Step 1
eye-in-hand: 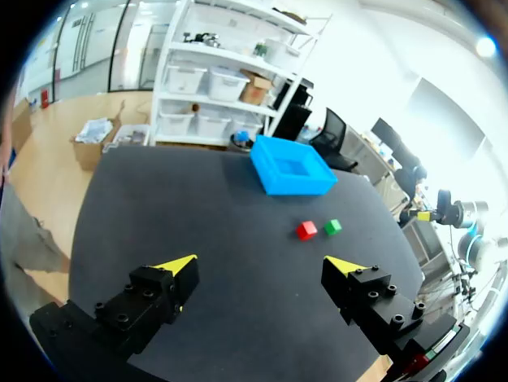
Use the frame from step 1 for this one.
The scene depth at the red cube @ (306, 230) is 0.35 m.
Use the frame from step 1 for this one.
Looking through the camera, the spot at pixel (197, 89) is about 1.11 m away.
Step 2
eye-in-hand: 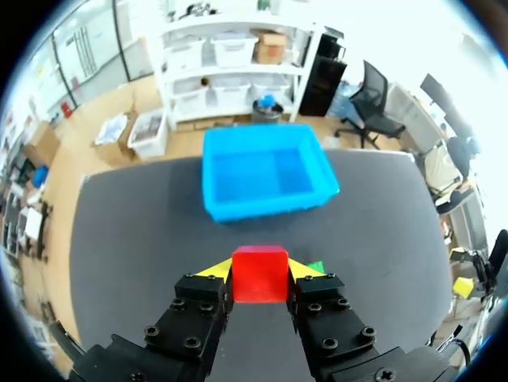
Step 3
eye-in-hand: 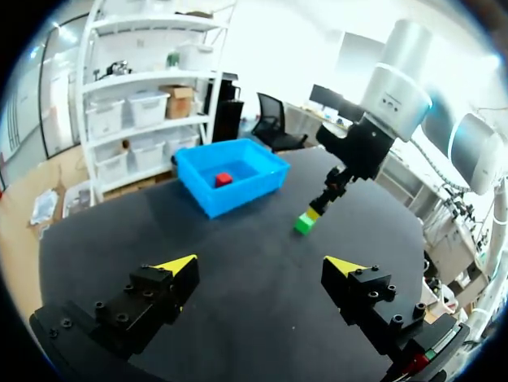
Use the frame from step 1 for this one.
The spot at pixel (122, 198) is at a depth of 0.25 m.
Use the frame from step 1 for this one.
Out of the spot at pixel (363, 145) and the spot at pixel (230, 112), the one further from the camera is the spot at pixel (363, 145).
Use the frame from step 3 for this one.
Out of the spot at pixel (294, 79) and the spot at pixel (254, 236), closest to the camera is the spot at pixel (254, 236).
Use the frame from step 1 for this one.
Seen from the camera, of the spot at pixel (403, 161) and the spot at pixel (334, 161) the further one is the spot at pixel (403, 161).
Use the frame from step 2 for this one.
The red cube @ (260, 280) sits 0.09 m from the camera.
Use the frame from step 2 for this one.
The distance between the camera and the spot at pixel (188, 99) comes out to 1.17 m.
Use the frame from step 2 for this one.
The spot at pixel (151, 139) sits 1.12 m from the camera.
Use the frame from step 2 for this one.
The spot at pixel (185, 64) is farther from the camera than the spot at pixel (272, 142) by 0.50 m.
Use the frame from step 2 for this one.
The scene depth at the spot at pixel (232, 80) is 1.22 m.
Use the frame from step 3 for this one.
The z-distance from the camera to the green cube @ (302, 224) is 0.34 m.
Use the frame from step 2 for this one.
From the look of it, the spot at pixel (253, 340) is 0.21 m from the camera.
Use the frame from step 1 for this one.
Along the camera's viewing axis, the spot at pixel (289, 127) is 1.80 m out.
